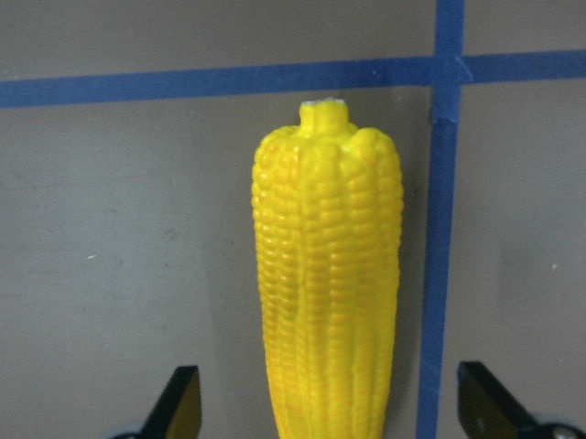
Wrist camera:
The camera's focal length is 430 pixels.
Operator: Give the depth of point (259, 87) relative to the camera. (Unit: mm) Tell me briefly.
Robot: The range from the camera to point (259, 87) is 159 mm.
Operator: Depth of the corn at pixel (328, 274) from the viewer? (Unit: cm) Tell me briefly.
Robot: Looking through the camera, the corn at pixel (328, 274) is about 12.8 cm away.
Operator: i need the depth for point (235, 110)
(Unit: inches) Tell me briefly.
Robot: Point (235, 110) is at a depth of 6.4 in.
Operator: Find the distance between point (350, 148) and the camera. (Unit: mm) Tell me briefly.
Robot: From the lens, point (350, 148) is about 124 mm away.
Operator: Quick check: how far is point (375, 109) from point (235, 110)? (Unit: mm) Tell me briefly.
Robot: The straight-line distance between point (375, 109) and point (235, 110) is 53 mm.
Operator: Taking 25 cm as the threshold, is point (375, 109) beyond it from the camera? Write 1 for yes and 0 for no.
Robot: 0
